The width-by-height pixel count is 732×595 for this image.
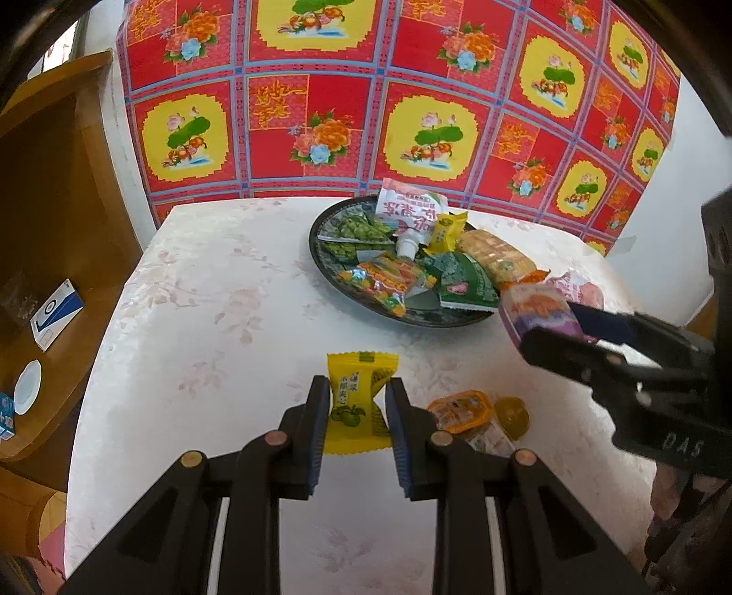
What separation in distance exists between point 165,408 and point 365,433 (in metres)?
0.124

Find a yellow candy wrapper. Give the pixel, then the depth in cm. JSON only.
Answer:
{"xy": [359, 403], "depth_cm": 10.9}

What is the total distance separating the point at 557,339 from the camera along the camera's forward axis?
3.91 inches

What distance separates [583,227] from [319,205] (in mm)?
486

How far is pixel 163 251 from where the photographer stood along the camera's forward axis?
0.724ft

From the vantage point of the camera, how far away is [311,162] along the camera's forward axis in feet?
0.960

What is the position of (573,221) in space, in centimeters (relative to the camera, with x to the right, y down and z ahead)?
(39.4, -16.2, 37.5)

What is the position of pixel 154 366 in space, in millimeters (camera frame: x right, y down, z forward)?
(-134, 37, 151)

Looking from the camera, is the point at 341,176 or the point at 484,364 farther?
the point at 341,176

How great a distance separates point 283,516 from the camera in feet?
0.366

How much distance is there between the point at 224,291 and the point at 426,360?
0.156 m

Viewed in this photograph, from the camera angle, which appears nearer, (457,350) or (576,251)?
(457,350)

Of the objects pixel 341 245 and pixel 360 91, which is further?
pixel 360 91

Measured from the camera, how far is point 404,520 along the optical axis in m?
0.116

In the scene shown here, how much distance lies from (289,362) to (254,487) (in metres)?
0.114

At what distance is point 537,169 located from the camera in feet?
0.993

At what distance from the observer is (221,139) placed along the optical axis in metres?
0.250

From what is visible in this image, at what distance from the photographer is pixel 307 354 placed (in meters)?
0.175

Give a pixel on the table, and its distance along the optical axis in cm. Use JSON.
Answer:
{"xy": [206, 321], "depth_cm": 18.0}
